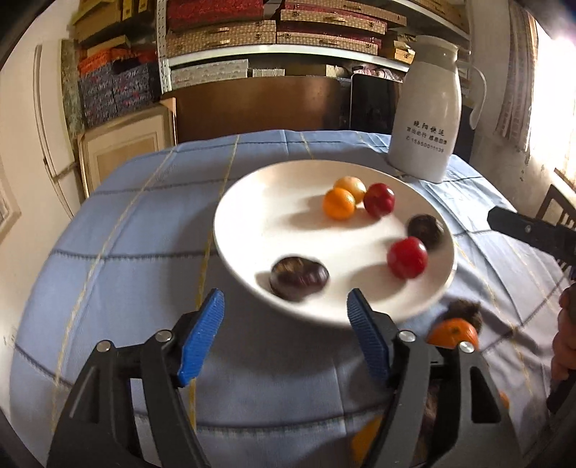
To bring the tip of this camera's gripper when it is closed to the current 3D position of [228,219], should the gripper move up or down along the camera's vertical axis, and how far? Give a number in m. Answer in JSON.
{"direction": "up", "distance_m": 0.052}

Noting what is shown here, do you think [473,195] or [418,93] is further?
[473,195]

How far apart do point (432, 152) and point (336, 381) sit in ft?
1.304

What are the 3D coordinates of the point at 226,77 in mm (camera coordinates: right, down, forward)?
(-286, -778, 848)

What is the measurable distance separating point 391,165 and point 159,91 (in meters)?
1.140

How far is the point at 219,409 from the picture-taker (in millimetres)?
112

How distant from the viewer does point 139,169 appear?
0.388 metres

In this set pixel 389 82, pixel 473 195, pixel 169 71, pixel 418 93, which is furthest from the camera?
pixel 389 82

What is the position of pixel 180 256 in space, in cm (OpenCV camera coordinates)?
(-11.0, 2.0, 21.7)

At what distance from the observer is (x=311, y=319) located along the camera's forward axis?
0.130 meters

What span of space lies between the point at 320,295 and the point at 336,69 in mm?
1210

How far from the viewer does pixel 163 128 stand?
846mm

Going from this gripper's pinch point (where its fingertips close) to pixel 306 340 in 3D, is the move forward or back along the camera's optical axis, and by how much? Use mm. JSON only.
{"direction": "forward", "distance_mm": 24}

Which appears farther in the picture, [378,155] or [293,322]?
[378,155]

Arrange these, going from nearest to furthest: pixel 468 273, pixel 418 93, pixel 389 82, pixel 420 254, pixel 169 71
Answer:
pixel 420 254 → pixel 468 273 → pixel 418 93 → pixel 169 71 → pixel 389 82

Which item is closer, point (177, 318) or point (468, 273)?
point (177, 318)

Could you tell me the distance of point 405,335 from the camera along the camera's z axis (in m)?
0.069

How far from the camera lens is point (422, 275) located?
0.592 ft

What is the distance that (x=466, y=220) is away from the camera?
0.882ft

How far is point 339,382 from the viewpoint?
128mm

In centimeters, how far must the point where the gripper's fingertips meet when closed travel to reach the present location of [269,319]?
5.0

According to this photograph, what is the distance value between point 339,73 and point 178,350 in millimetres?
1300

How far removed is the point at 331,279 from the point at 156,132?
107.8cm

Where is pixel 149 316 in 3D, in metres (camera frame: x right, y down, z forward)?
(-0.121, 0.071, 0.162)

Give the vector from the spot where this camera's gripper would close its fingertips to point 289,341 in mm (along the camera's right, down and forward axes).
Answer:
(4, 44, 23)

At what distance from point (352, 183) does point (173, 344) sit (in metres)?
0.248

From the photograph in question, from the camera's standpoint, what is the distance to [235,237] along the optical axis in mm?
206
